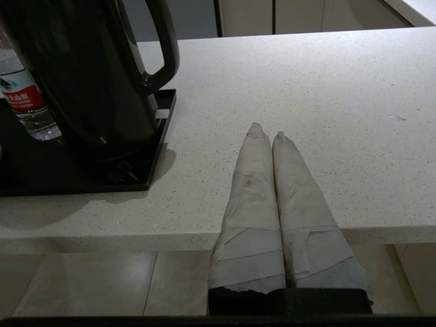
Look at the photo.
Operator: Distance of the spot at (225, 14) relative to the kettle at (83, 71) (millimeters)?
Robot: 1748 mm.
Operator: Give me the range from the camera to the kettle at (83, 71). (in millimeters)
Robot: 342 mm.
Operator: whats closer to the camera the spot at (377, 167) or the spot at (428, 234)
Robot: The spot at (428, 234).
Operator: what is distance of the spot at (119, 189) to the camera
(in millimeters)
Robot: 386 mm.
